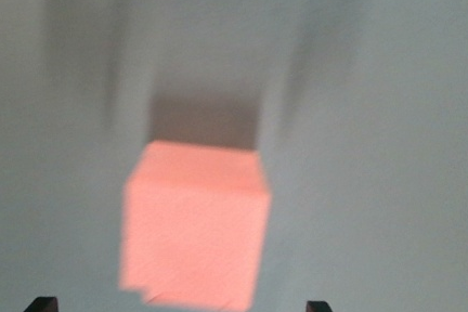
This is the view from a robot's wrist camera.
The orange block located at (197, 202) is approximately 6.1 centimetres in width.
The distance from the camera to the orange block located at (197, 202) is 17.9 centimetres.
